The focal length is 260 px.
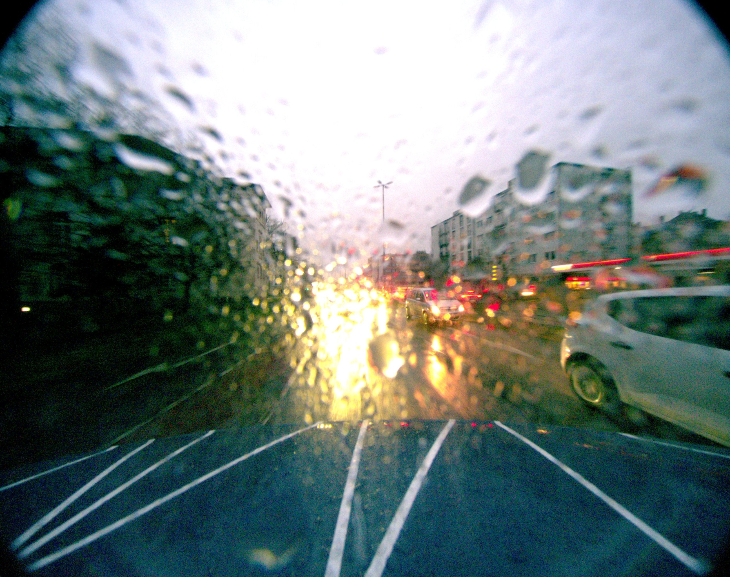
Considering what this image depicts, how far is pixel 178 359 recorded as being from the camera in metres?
7.00

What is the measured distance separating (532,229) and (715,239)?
5974 centimetres

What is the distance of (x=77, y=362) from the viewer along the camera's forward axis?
619 centimetres

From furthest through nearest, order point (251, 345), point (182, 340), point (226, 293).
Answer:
1. point (226, 293)
2. point (182, 340)
3. point (251, 345)

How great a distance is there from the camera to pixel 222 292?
87.7ft

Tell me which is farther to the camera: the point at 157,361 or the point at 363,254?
the point at 363,254

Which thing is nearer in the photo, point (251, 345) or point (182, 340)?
point (251, 345)

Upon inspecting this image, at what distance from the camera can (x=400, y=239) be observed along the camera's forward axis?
30022 millimetres

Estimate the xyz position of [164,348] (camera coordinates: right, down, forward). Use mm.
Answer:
(-6161, 1742, 7803)

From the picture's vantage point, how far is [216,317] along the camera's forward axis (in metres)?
16.7

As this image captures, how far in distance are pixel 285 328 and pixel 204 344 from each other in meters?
3.61

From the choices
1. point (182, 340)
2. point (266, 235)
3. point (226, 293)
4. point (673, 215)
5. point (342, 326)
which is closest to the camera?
point (182, 340)

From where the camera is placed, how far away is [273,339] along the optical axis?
924cm

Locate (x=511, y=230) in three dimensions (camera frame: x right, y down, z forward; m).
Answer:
(24.34, -10.27, 43.13)

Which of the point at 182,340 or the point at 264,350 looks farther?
the point at 182,340

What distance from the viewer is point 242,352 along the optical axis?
296 inches

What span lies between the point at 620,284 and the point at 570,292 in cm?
1105

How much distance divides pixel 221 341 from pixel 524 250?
44.3 m

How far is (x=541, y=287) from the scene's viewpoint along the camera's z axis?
112ft

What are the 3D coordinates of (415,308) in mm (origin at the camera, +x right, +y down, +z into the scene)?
(2361, 832, 12310)

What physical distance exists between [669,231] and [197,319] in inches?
3906

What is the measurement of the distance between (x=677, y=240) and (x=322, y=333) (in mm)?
94140

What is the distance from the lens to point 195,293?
22.4 metres
